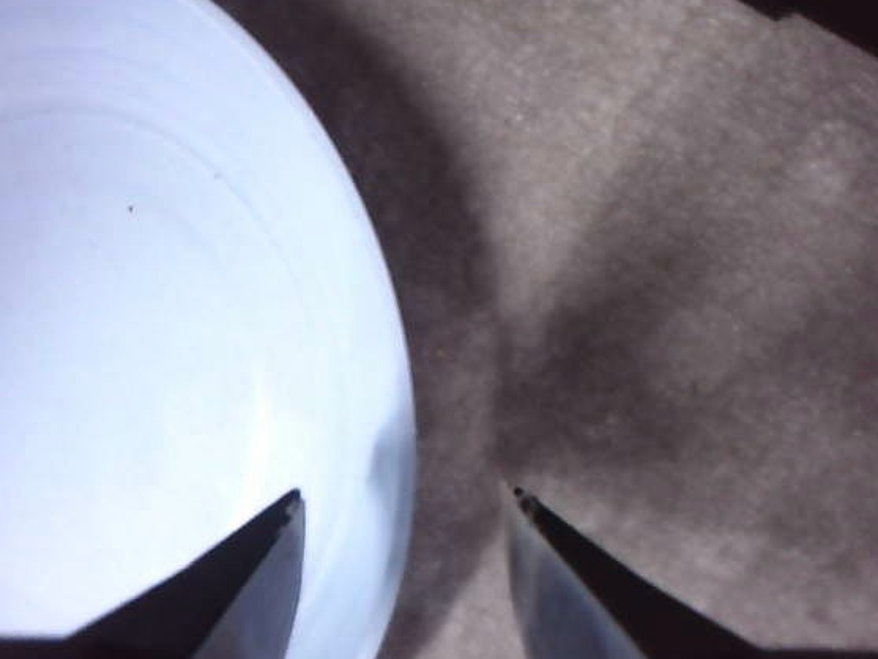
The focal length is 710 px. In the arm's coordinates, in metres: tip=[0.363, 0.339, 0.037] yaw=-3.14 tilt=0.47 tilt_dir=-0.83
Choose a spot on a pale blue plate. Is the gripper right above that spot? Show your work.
Pale blue plate: pixel (106, 357)
Spot straight below the gripper: (415, 506)
Error right in the image ≈ -0.085 m
Error up in the image ≈ 0.026 m
Image right, in the arm's axes = (cos(yaw), sin(yaw)) = (cos(-3.14), sin(-3.14)) = (-1.000, -0.002)
Image up, in the arm's axes = (-sin(yaw), cos(yaw)) = (0.002, -1.000)
Move = error right × image right + error up × image up = -0.085 × (-1.000, -0.002) + 0.026 × (0.002, -1.000) = (0.085, -0.026) m
Target = tip + move = (0.363, 0.339) + (0.085, -0.026) = (0.448, 0.313) m
Length of the move = √(0.085² + (-0.026)²) = 0.089 m
Lined up (within 0.02 m)? 0.089 ≥ 0.02, so no
